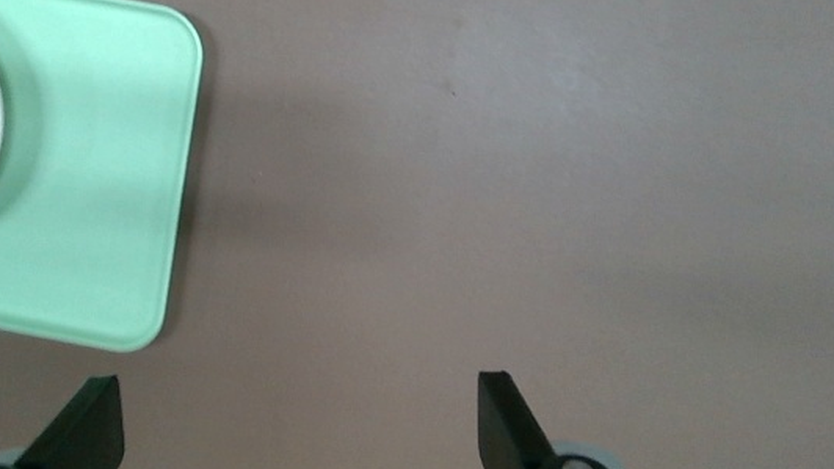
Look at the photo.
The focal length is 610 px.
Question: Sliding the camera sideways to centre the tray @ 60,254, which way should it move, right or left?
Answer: left

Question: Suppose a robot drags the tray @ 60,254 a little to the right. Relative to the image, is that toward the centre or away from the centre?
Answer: toward the centre

